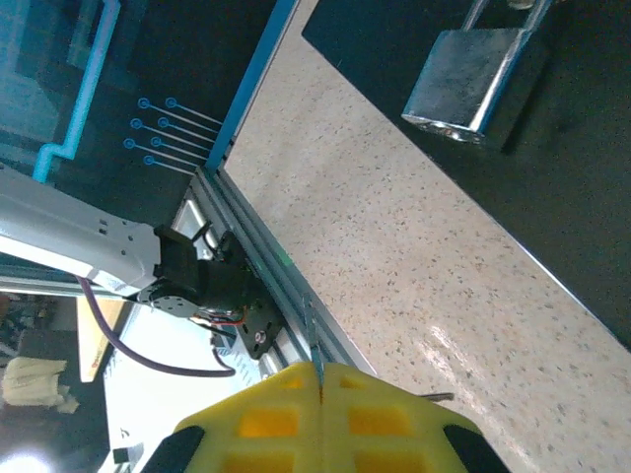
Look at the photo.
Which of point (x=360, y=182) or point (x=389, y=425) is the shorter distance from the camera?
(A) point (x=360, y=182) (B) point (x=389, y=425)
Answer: (B) point (x=389, y=425)
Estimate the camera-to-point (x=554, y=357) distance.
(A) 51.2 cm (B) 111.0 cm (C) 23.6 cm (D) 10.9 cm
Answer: (C) 23.6 cm
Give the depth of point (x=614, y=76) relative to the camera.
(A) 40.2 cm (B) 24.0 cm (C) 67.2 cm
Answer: (B) 24.0 cm
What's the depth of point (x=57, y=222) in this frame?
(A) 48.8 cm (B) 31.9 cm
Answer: (B) 31.9 cm
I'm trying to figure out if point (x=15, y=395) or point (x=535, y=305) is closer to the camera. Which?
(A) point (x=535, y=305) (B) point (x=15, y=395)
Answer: (A) point (x=535, y=305)
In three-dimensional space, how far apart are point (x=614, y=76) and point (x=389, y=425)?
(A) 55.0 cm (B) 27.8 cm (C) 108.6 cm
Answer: (B) 27.8 cm
